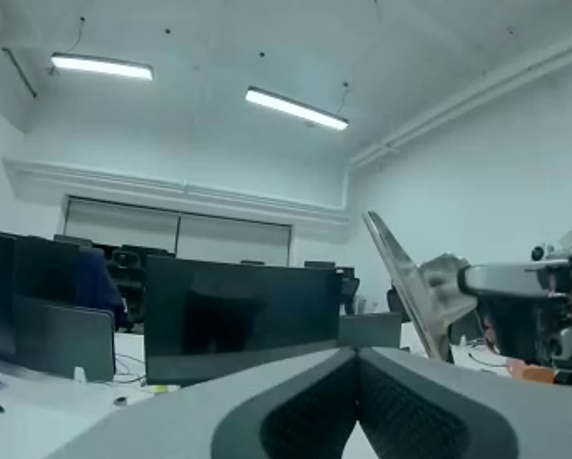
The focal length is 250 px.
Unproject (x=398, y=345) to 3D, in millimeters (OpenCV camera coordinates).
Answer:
(517, 570, 1063)

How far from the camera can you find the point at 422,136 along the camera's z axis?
2.873m

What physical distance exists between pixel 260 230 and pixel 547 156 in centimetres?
398.8

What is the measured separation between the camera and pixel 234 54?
2664 mm

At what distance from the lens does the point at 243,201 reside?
371.0 centimetres

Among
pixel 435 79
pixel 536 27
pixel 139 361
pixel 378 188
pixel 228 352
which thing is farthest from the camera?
pixel 378 188

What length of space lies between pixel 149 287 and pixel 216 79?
3.217 meters

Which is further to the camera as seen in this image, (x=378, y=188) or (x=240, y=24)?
(x=378, y=188)

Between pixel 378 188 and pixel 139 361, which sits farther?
pixel 378 188

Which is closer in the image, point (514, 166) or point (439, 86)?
point (514, 166)

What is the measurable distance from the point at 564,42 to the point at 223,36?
3200 millimetres

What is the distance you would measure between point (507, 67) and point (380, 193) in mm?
2367

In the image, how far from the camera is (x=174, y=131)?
363.1 cm

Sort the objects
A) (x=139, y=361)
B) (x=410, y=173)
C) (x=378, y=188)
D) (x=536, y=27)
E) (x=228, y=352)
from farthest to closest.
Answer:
(x=378, y=188)
(x=410, y=173)
(x=536, y=27)
(x=139, y=361)
(x=228, y=352)

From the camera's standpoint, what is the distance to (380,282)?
3.355m

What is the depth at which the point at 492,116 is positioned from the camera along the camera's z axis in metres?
1.930

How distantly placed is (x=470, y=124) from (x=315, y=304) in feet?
9.006

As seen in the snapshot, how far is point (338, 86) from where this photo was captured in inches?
115.37

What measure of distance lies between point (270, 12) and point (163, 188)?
2487 mm

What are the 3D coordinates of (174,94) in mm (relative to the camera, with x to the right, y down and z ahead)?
(-1661, -1879, 3407)

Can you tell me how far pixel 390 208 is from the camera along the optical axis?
10.897 ft

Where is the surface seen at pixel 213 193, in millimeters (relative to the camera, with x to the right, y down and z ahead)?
(-1007, -487, 3544)

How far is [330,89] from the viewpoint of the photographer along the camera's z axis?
3.009 meters
